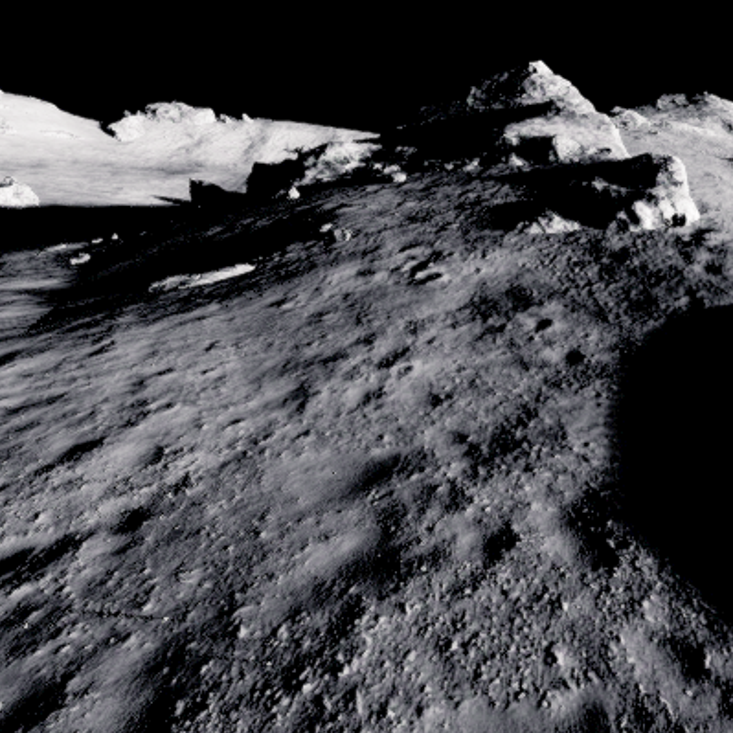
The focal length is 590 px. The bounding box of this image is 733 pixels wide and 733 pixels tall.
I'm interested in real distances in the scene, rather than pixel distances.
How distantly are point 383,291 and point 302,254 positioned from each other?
5197 mm

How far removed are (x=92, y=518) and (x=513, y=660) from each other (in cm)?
497

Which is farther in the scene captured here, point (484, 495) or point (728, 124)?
point (728, 124)

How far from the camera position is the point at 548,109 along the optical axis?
3887 cm

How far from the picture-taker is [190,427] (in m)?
9.14

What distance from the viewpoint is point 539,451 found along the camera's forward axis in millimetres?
7852

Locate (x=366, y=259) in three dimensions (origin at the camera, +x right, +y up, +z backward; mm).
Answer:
(62, 3360, -18172)

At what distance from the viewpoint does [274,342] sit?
12.4 m

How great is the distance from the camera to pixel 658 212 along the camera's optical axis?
64.0ft

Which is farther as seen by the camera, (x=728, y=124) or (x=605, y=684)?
(x=728, y=124)

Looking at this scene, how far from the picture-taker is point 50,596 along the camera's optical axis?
248 inches

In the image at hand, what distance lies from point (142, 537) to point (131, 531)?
0.20m

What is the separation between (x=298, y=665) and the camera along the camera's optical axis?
5.07 metres

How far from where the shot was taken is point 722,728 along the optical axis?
4135mm

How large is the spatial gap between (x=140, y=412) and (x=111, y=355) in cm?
294

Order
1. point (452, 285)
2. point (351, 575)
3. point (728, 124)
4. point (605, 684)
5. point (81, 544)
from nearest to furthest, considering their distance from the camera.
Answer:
point (605, 684) → point (351, 575) → point (81, 544) → point (452, 285) → point (728, 124)

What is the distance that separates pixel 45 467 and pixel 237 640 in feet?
14.0

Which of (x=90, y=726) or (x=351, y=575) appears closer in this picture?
(x=90, y=726)

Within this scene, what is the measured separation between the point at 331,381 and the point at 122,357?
434 cm

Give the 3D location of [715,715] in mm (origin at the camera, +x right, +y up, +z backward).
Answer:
(2566, -2545, -4226)

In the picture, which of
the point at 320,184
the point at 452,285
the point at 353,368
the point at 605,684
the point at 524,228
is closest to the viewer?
the point at 605,684

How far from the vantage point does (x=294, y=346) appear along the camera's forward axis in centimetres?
1212

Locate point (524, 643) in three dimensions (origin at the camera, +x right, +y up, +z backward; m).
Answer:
(1.34, -2.30, -4.98)
